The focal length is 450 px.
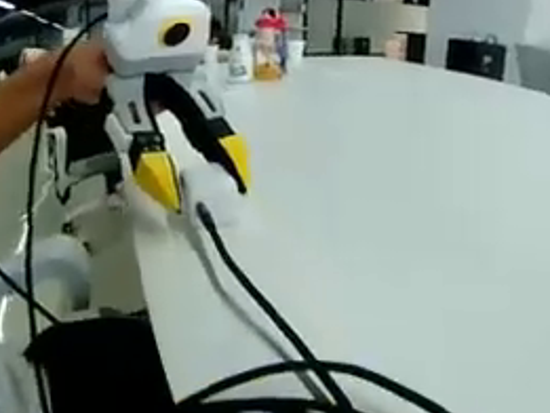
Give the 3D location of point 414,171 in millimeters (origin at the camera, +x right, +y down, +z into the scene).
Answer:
(136, -37, 429)

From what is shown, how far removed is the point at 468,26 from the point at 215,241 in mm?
3350

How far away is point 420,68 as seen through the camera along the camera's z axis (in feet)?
4.983

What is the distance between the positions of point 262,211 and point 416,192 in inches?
5.32

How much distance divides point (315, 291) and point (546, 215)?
0.746 feet

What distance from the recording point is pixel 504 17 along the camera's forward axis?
2.645 meters

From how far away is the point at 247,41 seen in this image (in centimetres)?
108.0

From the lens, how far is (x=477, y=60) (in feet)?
8.936

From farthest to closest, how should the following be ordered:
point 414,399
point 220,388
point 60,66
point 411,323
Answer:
point 60,66 → point 411,323 → point 220,388 → point 414,399

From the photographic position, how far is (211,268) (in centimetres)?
27.4

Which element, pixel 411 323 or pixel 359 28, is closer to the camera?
pixel 411 323

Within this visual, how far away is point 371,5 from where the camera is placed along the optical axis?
592.4 cm

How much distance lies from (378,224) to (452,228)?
0.181 ft

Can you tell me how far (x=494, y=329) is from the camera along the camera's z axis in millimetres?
198

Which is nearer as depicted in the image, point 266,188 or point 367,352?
point 367,352

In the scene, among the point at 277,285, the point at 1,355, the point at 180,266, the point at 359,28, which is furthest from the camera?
the point at 359,28

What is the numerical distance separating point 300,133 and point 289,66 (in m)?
1.037

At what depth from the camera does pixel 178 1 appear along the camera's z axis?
1.067ft

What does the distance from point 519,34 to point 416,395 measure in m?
3.131

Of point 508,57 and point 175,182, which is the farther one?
point 508,57

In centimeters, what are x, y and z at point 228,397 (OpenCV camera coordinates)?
(-2.1, 7.7, 17.2)

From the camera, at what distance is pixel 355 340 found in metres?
0.201

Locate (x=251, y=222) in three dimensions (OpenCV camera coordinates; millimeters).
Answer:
(-17, 11, 334)
